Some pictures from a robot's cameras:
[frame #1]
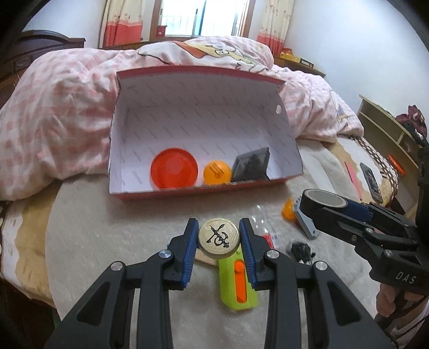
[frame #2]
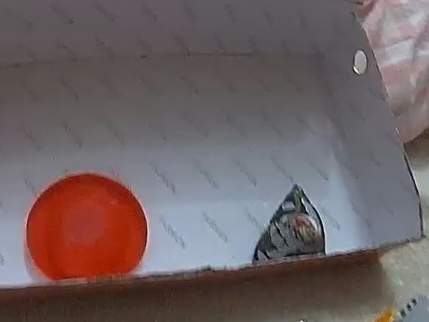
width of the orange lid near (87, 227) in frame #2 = 71 millimetres
